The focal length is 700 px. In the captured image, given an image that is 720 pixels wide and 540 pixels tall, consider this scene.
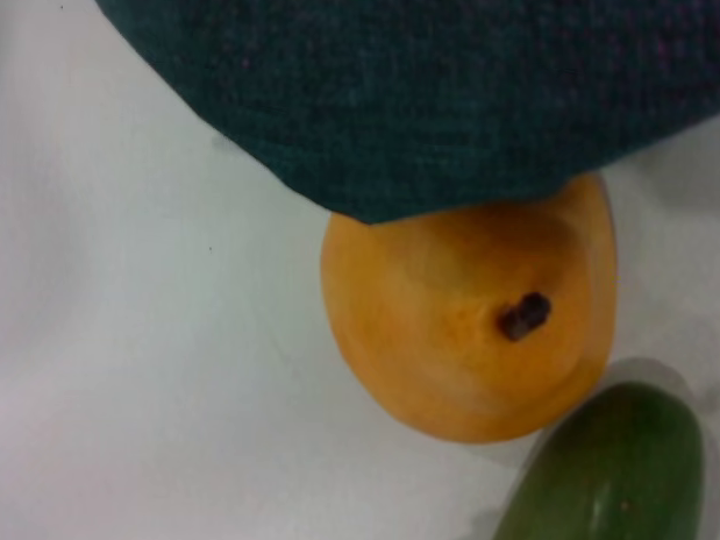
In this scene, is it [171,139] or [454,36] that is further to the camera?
[171,139]

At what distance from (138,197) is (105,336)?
0.146ft

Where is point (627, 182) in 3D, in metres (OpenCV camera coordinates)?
(0.077, -0.025, 0.205)

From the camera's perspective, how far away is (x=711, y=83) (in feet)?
0.245

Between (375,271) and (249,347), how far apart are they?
0.079 meters

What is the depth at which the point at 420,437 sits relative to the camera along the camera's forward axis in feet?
0.685

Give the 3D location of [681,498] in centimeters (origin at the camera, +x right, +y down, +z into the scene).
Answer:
(7.8, 5.5, 17.0)

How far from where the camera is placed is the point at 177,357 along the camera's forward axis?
21.8cm

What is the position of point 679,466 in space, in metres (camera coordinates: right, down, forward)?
(0.078, 0.048, 0.173)

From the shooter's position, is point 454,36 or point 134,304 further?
point 134,304

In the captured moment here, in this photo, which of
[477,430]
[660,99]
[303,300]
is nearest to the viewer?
[660,99]

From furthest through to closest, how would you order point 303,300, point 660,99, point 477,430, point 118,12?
point 303,300 → point 477,430 → point 118,12 → point 660,99

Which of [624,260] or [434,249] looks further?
[624,260]

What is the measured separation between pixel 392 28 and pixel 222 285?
14.7 cm

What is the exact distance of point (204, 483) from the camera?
215mm

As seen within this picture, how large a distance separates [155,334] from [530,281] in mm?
133

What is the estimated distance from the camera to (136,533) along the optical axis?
21.6cm

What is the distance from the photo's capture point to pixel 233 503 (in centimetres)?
21.4

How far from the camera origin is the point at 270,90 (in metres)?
0.090

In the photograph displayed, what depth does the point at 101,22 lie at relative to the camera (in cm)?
22.6

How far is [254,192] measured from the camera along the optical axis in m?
0.218

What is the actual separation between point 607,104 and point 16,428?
0.207 m

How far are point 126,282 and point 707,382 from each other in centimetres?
17.4
